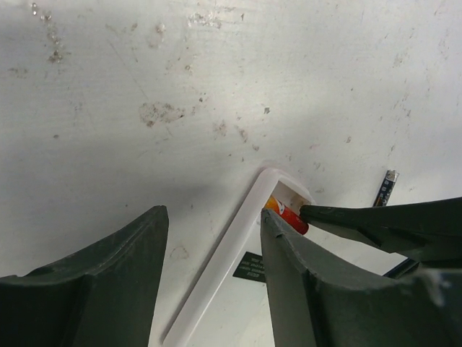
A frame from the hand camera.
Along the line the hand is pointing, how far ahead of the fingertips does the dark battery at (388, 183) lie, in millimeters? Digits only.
104
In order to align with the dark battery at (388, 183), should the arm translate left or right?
right
